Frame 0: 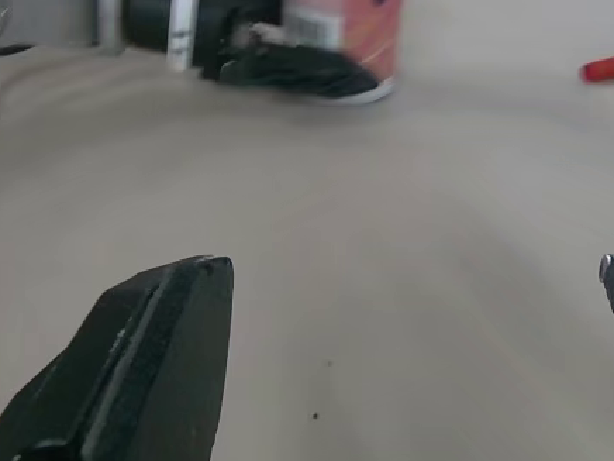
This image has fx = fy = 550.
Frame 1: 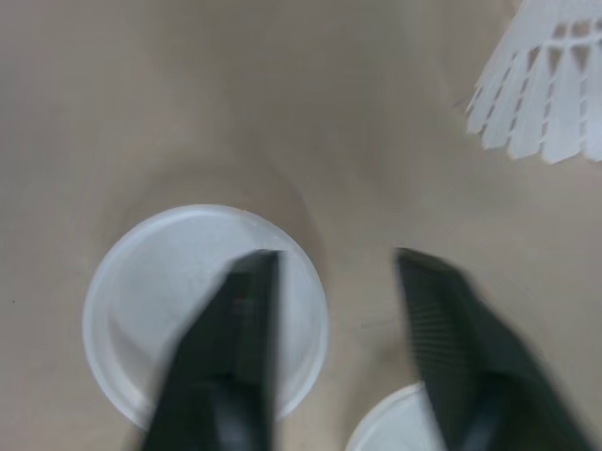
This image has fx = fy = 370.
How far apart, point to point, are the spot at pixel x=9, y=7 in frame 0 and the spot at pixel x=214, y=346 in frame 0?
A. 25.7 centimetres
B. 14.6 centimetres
A.
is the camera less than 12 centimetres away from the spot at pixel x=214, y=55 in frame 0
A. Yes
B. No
B.
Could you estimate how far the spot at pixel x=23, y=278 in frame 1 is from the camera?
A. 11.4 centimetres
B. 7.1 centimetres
A.
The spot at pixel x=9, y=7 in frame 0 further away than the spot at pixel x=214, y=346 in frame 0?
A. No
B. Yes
B.
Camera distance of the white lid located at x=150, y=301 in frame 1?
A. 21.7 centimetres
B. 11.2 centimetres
B.
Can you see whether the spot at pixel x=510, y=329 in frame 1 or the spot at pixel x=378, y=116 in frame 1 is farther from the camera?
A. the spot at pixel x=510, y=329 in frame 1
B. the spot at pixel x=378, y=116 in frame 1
B.
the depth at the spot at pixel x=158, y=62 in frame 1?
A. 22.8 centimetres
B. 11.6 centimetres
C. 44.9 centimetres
B.
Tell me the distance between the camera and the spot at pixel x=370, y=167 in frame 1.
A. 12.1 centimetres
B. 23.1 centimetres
A.
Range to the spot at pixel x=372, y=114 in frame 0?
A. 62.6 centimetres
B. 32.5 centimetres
B.
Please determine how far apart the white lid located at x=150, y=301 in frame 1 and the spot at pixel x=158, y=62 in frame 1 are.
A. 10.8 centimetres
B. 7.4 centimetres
B.
